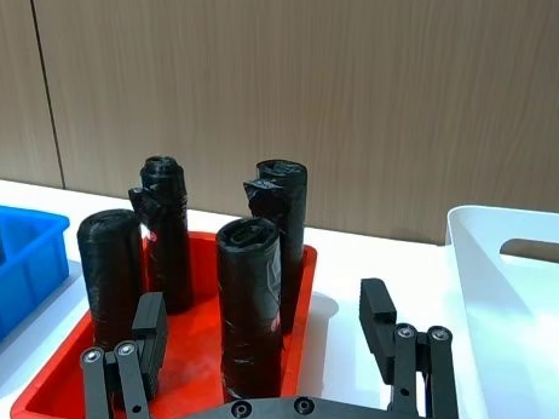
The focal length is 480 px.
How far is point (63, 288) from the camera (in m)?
0.526
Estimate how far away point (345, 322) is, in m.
0.477
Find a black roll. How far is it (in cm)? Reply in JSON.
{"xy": [247, 242], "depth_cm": 31.8}
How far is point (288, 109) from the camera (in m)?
0.602
